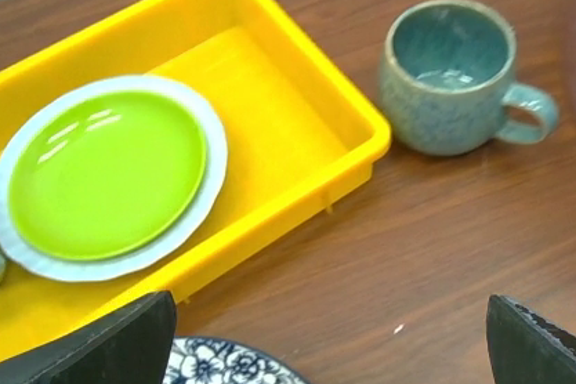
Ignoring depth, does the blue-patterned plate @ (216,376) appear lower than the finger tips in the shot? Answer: yes
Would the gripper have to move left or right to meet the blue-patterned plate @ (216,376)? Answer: left
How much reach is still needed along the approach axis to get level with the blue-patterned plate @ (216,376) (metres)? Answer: 0.066 metres
